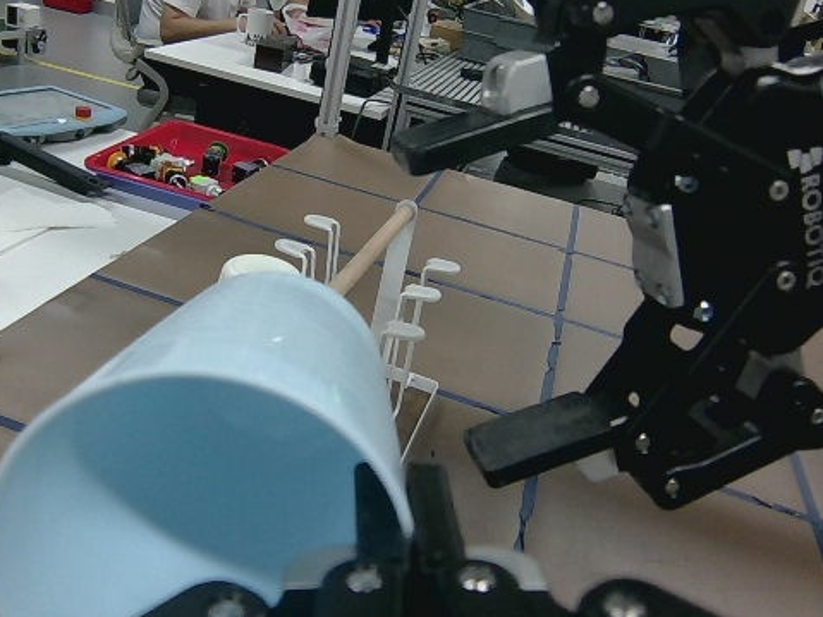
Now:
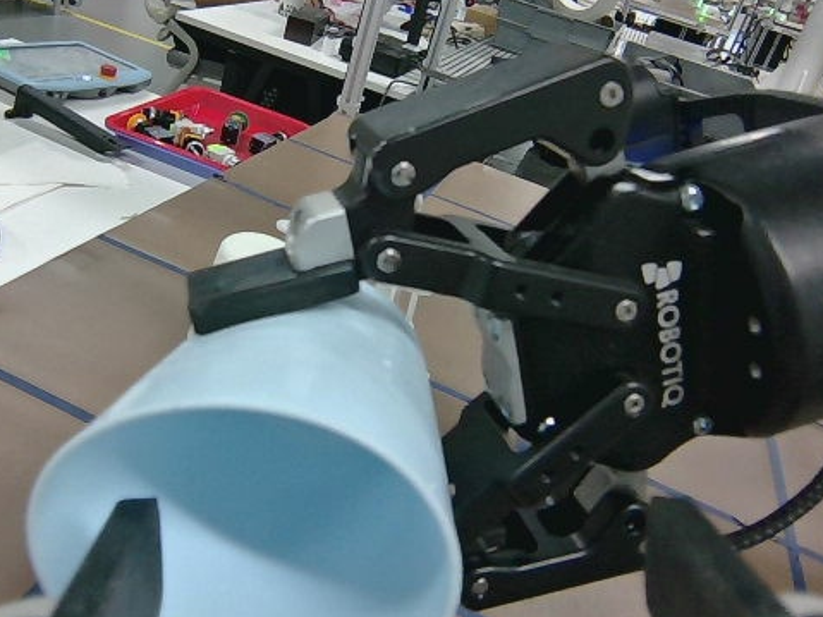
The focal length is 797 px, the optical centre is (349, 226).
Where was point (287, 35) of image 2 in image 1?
[257, 64]
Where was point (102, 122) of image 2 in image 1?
[81, 163]
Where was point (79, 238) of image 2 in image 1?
[70, 279]
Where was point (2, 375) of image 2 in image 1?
[7, 423]
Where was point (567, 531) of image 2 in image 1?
moved
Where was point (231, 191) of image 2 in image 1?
[219, 220]
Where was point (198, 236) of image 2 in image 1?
[193, 266]
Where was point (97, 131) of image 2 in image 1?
[77, 172]
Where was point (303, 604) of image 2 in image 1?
hidden
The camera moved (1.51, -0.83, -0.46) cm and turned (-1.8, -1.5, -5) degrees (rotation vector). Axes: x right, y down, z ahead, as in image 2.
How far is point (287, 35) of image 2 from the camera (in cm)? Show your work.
Same point in image 1: (257, 64)
Lens distortion: small
Corrected for the turn = (257, 64) rotated by (1.8, 1.5, 5) degrees = (293, 32)
Disparity in x = 293 - 287 = 6 px, too small to triangulate
Depth ≈ 219.4 cm
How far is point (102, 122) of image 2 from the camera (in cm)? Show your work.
Same point in image 1: (81, 163)
Lens distortion: small
Corrected for the turn = (81, 163) rotated by (1.8, 1.5, 5) degrees = (111, 116)
Disparity in x = 111 - 102 = 9 px, too small to triangulate
Depth ≈ 129.5 cm
